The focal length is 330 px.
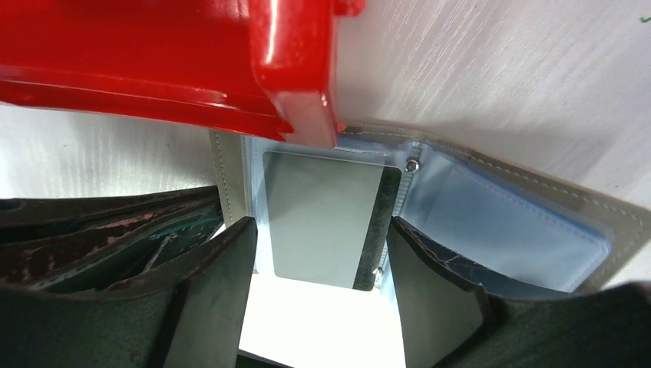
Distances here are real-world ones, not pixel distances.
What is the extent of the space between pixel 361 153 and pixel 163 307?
90 mm

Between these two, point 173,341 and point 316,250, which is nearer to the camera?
point 173,341

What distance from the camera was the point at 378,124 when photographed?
5.14 inches

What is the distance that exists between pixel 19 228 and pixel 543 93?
175 mm

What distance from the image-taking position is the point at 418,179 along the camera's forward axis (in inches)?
5.38

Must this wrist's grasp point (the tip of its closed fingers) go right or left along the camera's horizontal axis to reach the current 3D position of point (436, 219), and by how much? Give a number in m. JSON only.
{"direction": "right", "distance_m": 0.049}

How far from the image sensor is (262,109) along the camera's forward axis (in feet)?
0.315

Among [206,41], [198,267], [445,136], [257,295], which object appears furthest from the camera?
[257,295]

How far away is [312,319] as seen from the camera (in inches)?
9.13

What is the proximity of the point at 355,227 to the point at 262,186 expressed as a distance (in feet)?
0.154

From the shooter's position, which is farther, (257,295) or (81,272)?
(257,295)

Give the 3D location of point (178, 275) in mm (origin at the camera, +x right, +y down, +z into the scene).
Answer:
(-36, 22, 82)

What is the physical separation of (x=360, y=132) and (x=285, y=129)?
0.045m

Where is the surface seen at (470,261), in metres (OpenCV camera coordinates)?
(0.041, 0.021, 0.092)

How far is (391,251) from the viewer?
138mm

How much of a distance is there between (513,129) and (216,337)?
123 millimetres

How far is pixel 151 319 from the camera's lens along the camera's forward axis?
59 mm

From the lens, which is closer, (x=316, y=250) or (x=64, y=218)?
(x=64, y=218)

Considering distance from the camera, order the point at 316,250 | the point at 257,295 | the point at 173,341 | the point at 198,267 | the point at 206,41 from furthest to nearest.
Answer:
the point at 257,295, the point at 316,250, the point at 206,41, the point at 198,267, the point at 173,341

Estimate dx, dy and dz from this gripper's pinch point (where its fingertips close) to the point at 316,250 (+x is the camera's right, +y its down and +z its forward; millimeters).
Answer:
(-2, 17, 20)

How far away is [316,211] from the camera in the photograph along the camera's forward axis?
0.501ft

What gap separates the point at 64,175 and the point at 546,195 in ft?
0.757

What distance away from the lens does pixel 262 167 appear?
141 millimetres

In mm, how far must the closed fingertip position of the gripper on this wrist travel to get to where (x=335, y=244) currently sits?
22

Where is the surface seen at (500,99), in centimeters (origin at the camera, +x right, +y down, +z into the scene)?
(6.3, -3.1, 11.7)

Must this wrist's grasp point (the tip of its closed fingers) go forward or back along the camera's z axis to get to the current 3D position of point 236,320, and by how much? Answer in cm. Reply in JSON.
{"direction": "back", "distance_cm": 3.6}

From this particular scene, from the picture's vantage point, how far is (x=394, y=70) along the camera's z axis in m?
0.116
